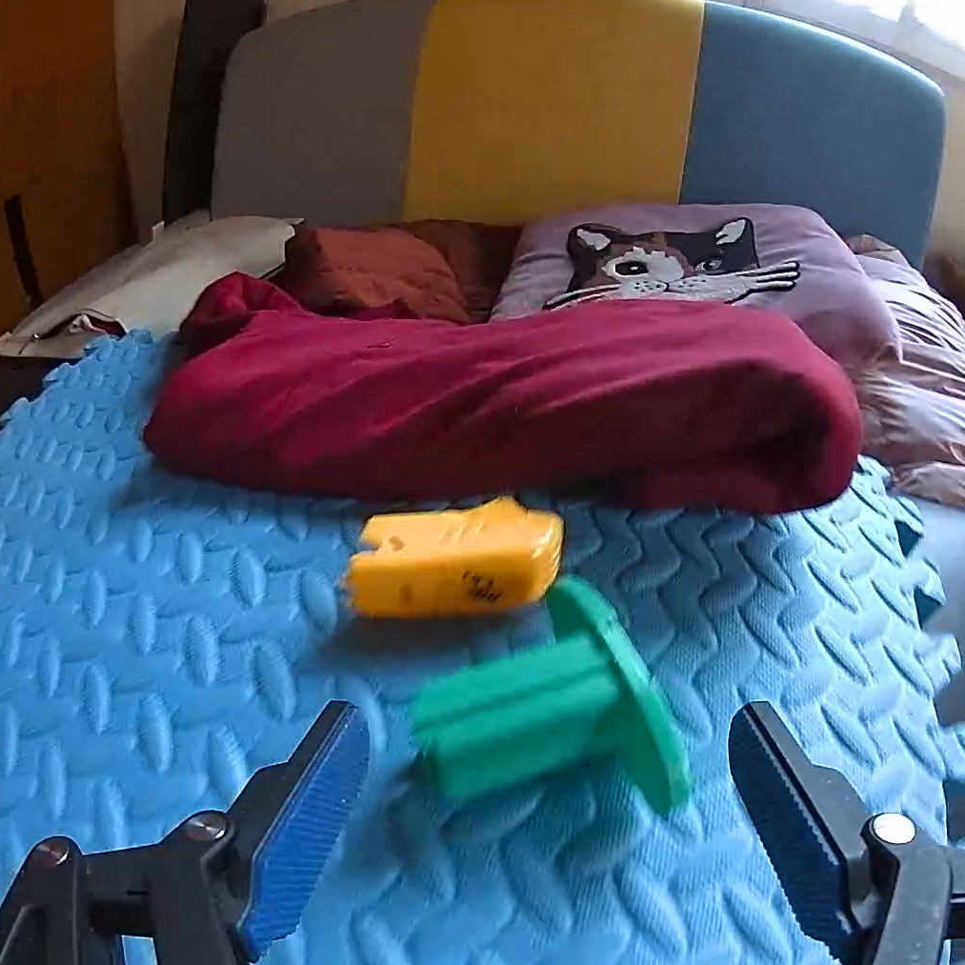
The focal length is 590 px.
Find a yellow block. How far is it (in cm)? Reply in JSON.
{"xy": [456, 574], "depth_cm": 18.0}
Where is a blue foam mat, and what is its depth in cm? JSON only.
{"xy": [132, 646], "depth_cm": 17.1}
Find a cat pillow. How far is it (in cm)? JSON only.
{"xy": [675, 265], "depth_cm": 52.2}
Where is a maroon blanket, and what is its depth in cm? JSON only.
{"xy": [504, 398], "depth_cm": 21.5}
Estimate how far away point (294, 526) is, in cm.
21.7
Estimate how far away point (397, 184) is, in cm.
69.6
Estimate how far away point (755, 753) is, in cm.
9.8
